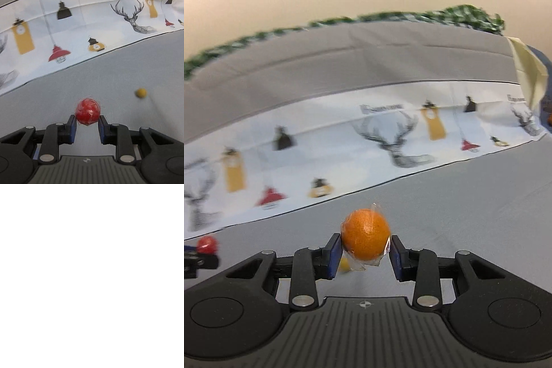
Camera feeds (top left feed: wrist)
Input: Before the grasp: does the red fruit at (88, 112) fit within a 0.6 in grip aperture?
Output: no
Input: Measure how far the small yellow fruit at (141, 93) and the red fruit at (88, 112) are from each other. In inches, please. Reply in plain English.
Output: Close to 9.4 in.
